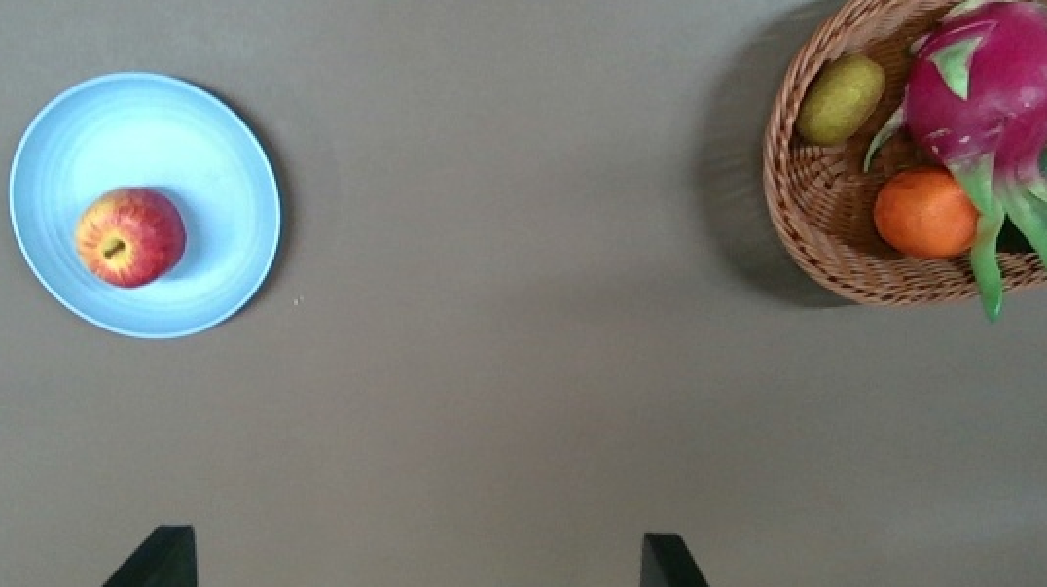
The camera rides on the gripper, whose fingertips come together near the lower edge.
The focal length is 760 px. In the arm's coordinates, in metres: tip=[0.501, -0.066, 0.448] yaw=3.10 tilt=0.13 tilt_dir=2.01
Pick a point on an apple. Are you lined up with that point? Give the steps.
Apple: pixel (131, 236)
Spot straight below the gripper: (419, 255)
Offset right in the picture ≈ -0.200 m
Offset up in the picture ≈ 0.030 m
Picture right, in the arm's axes = (cos(yaw), sin(yaw)) = (cos(3.10), sin(3.10)) = (-0.999, 0.042)
Picture up, in the arm's axes = (-sin(yaw), cos(yaw)) = (-0.042, -0.999)
Move = offset right × picture right + offset up × picture up = -0.200 × (-0.999, 0.042) + 0.030 × (-0.042, -0.999) = (0.199, -0.038) m
Goal = tip + move = (0.501, -0.066) + (0.199, -0.038) = (0.700, -0.104) m
Distance to move = √(0.199² + (-0.038)²) = 0.203 m
Lined up (within 0.02 m)? 0.203 ≥ 0.02, so no
